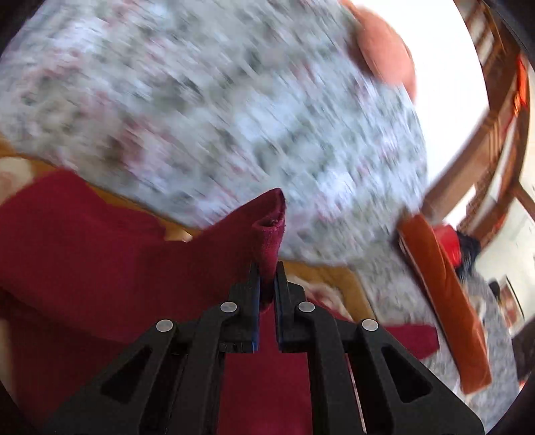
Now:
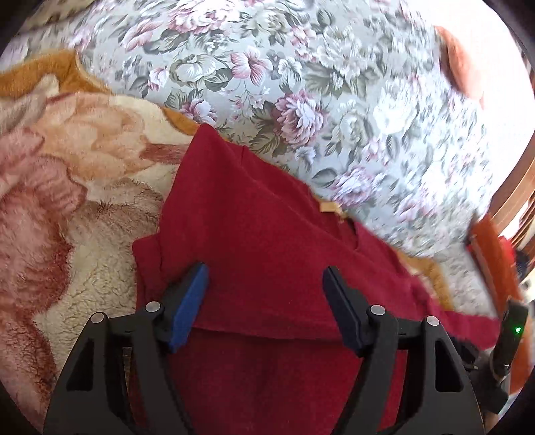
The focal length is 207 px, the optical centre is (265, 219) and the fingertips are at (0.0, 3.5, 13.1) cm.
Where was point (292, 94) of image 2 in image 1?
[132, 122]
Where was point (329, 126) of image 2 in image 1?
[175, 149]
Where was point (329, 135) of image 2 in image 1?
[176, 158]
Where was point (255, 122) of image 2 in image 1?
[103, 161]
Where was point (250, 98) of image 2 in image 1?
[96, 137]
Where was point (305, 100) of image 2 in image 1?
[145, 126]
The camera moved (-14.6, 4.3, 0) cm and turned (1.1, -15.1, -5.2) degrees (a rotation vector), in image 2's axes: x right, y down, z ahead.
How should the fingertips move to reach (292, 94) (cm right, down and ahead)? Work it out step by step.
In image 1: (132, 122)
Lens distortion: too large to triangulate
Depth ≈ 26.5 cm
Right of the camera ≈ 4.1 cm
Down from the camera ≈ -18.6 cm
From the fingertips = (right, down, depth) − fingertips = (4.1, -18.6, 26.5) − (0.0, 3.5, 13.1) = (4.1, -22.1, 13.4) cm
Would closing now pinch that exact spot? no
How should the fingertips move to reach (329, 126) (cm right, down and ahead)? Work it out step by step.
In image 1: (175, 149)
Lens distortion: too large to triangulate
Depth ≈ 29.0 cm
Right of the camera ≈ 10.1 cm
Down from the camera ≈ -14.5 cm
From the fingertips = (right, down, depth) − fingertips = (10.1, -14.5, 29.0) − (0.0, 3.5, 13.1) = (10.1, -18.0, 15.9) cm
Would closing now pinch that exact spot? no
